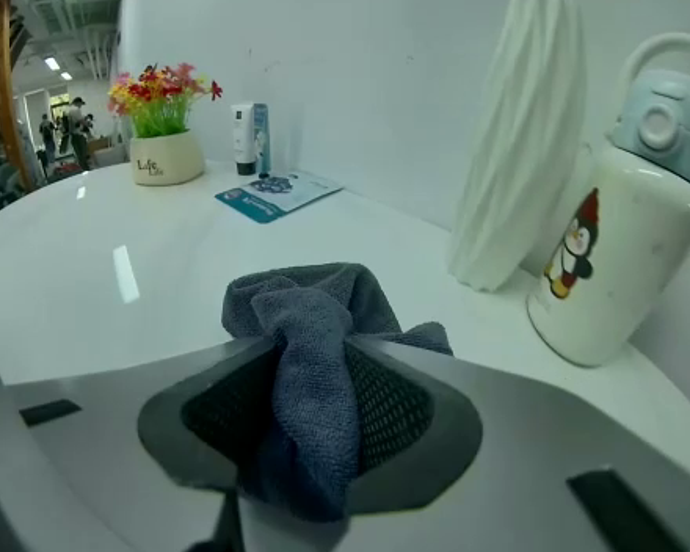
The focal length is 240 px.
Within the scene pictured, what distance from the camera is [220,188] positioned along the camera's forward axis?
296 mm

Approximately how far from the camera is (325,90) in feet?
0.84

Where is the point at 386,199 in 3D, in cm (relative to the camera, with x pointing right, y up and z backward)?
(5.4, 9.5, -29.0)

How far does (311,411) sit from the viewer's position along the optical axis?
9.1 centimetres

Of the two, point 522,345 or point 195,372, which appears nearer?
point 195,372

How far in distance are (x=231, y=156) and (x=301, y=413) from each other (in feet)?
1.80

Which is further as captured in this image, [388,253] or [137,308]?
[388,253]

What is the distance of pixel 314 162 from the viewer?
0.33 metres

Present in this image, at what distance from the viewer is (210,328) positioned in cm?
13.8

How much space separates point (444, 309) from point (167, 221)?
0.29m

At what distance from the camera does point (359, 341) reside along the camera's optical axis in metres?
0.10

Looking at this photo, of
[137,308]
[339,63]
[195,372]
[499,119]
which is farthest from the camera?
[339,63]

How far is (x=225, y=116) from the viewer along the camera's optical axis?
41.9 centimetres

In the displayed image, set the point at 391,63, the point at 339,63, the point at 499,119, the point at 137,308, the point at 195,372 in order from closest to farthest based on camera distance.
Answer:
the point at 195,372
the point at 499,119
the point at 137,308
the point at 391,63
the point at 339,63

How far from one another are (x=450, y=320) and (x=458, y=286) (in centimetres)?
3.9

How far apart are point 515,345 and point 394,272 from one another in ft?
0.34

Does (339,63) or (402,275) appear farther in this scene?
(339,63)

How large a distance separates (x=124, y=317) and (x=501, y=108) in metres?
0.28

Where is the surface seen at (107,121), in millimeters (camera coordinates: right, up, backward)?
(-3894, 2349, -2188)

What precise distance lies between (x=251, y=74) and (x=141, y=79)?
0.21 metres

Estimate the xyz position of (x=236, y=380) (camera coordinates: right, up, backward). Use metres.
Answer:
(-0.036, -0.037, -0.075)

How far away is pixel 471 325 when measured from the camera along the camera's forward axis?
163mm

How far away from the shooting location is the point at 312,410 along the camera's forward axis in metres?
0.09
